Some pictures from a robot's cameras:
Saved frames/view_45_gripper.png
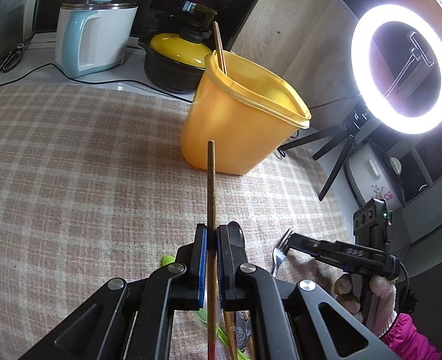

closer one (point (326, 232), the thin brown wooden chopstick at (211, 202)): the thin brown wooden chopstick at (211, 202)
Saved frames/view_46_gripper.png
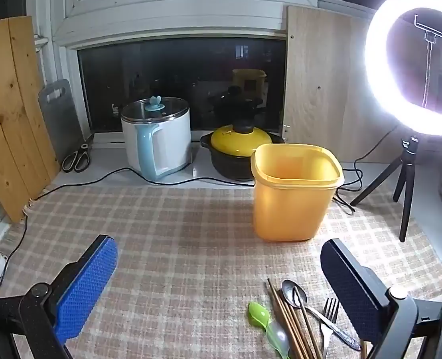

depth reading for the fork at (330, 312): 29.9cm
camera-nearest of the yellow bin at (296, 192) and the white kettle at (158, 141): the yellow bin
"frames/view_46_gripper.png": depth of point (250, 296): 33.6cm
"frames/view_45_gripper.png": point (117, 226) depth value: 18.1cm
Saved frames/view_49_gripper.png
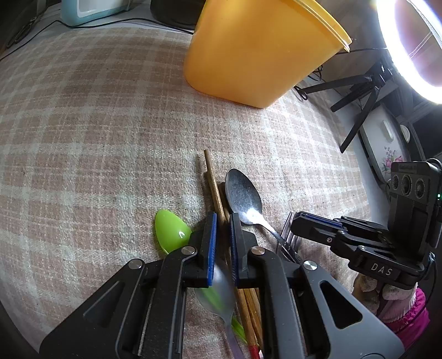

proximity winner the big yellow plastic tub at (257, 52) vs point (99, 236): point (99, 236)
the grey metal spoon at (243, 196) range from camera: 13.7cm
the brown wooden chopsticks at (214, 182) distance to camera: 13.4cm
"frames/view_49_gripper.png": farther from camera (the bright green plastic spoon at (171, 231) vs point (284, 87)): point (284, 87)
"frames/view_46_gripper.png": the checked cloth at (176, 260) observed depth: 38.8cm
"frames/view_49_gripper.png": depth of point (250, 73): 13.9cm
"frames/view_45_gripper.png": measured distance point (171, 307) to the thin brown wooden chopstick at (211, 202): 7.2cm
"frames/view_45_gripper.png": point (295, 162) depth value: 42.2cm
